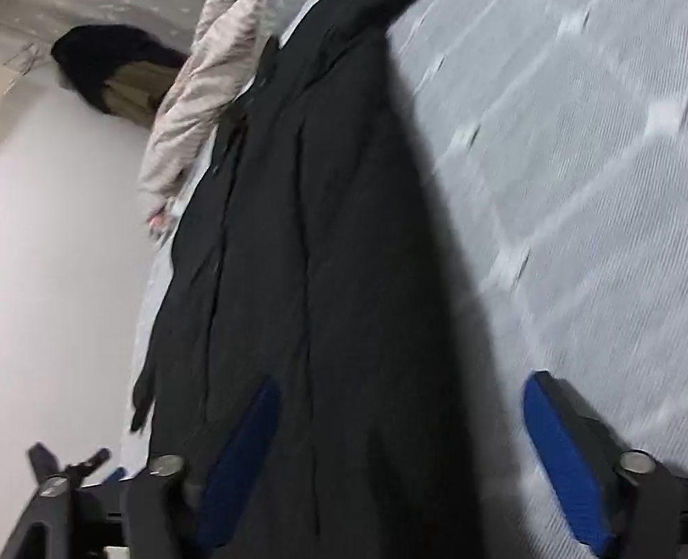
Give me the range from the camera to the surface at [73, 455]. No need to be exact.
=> about 1.29 m
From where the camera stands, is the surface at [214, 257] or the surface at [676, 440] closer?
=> the surface at [676, 440]
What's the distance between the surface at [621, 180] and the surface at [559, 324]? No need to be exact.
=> about 0.05 m
